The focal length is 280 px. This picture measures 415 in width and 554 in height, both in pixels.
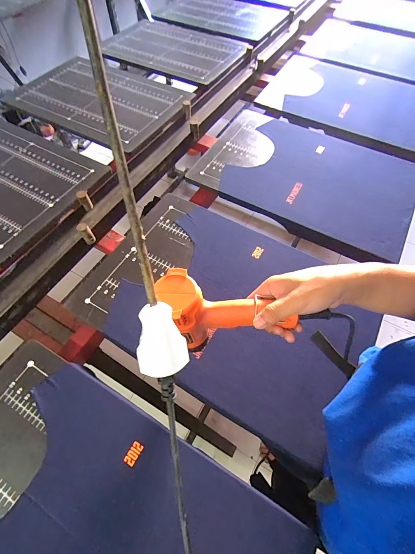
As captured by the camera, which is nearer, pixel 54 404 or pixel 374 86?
pixel 54 404

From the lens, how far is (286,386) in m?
0.528

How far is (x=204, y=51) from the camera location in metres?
1.301

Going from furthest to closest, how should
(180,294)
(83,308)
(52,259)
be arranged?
(52,259)
(83,308)
(180,294)

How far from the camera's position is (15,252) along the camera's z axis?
2.186 feet

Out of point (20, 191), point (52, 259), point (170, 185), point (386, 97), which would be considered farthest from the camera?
point (170, 185)

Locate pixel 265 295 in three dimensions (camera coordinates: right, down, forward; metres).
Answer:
(0.076, 0.024, 0.361)

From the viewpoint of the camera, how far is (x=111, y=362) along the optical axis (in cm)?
66.5

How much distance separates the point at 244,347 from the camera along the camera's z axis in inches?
21.93

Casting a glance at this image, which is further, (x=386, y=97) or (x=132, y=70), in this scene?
(x=132, y=70)

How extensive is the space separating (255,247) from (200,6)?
1.716 meters

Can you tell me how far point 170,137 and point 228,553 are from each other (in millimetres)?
991

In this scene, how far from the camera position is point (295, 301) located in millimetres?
322

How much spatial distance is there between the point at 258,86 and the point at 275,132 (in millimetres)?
383

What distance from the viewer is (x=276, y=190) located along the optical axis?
78.5 centimetres

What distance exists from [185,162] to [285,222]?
1597 mm

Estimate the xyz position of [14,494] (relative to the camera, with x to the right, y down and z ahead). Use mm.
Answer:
(-302, 340, 434)

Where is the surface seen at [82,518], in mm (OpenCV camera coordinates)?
(-188, 362, 415)

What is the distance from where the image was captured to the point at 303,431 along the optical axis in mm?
484

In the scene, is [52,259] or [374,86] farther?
[374,86]

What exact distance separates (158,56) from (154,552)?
5.402 feet

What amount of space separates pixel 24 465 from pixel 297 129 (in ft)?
3.708

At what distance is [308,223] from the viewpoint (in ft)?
2.374
